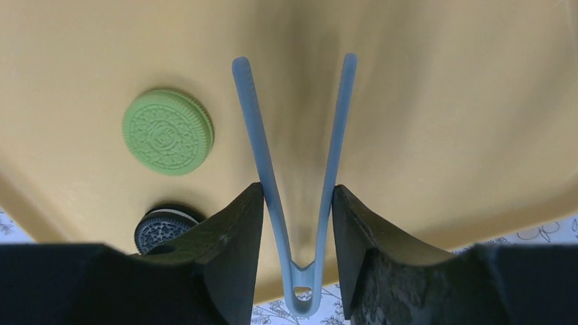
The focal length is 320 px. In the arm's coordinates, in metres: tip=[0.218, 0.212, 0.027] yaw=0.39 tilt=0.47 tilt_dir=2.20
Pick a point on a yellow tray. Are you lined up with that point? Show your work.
Yellow tray: at (475, 155)
Going straight down, the gripper lands at: (302, 173)
Gap right in the image ≈ 0.084 m
Gap up in the image ≈ 0.014 m
Image right, in the arm's axes = (cos(yaw), sin(yaw)) = (cos(0.39), sin(0.39)) = (0.925, 0.380)
Image up, in the arm's axes = (-sin(yaw), cos(yaw)) = (-0.380, 0.925)
Move = gap right × image right + gap up × image up = 0.084 × (0.925, 0.380) + 0.014 × (-0.380, 0.925) = (0.072, 0.045) m
Target = tip + move = (0.218, 0.212) + (0.072, 0.045) = (0.290, 0.257) m
Length of the move = √(0.072² + 0.045²) = 0.085 m
Lined up (within 0.02 m)? 0.085 ≥ 0.02, so no
